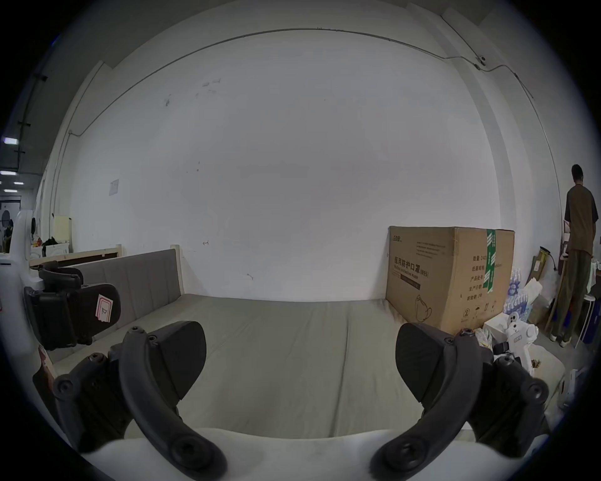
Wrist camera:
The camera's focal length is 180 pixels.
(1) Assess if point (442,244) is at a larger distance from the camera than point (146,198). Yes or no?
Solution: No.
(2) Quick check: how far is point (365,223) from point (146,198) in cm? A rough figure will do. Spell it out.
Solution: One hundred seventy-nine centimetres.
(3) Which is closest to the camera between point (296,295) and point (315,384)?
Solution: Point (315,384).
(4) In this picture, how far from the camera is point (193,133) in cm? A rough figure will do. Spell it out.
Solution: One hundred ten centimetres.
